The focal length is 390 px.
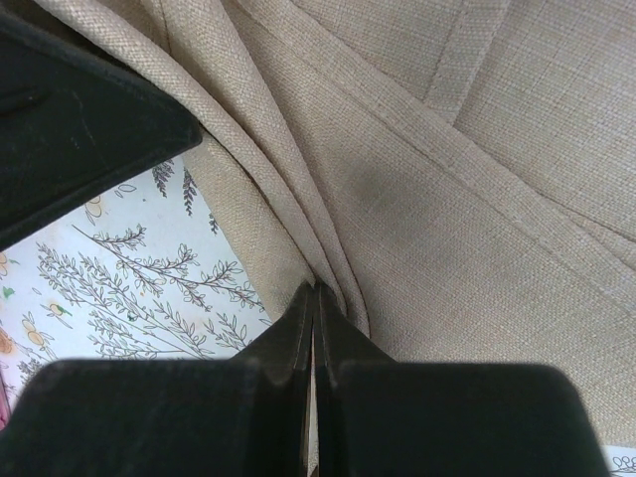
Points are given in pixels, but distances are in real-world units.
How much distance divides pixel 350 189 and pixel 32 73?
87mm

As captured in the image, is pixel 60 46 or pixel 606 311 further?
pixel 606 311

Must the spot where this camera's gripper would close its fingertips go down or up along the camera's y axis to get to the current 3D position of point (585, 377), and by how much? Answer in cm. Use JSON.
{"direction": "down", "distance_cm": 2.6}

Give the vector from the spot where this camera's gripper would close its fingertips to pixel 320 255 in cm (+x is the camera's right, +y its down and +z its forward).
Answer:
(0.2, -1.5, -1.4)

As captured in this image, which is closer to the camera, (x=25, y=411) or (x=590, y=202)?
(x=25, y=411)

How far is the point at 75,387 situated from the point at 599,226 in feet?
0.438

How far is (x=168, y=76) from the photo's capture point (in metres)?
0.099

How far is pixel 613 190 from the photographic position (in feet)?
0.357

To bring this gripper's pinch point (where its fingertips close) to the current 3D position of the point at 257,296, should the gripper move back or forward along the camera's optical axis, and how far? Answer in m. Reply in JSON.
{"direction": "forward", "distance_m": 0.020}

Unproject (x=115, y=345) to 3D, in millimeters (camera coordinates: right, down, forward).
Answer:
(-115, 58, 221)

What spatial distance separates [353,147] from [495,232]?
0.052 metres

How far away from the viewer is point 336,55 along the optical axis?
112 mm

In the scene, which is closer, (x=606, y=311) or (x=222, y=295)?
(x=606, y=311)

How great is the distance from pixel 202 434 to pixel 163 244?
0.506 ft

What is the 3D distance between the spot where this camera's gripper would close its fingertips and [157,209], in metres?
0.076

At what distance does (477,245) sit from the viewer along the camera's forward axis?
0.125m

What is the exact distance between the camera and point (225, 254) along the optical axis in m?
0.164

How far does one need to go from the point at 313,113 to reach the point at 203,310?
10.9 cm

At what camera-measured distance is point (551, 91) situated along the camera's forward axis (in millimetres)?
103

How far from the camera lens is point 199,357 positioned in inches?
7.95

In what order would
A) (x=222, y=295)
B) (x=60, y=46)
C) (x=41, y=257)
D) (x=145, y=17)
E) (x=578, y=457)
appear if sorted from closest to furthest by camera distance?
1. (x=578, y=457)
2. (x=60, y=46)
3. (x=145, y=17)
4. (x=222, y=295)
5. (x=41, y=257)

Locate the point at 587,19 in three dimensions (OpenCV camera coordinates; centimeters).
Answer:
(6.5, -5.4, 9.4)

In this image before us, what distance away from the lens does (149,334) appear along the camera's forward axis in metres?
0.206

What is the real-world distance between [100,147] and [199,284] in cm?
9.6

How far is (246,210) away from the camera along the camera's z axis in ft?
0.433

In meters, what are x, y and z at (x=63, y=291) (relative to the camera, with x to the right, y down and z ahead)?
(-0.141, 0.027, 0.213)

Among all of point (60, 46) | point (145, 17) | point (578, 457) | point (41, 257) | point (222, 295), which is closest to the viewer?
point (578, 457)
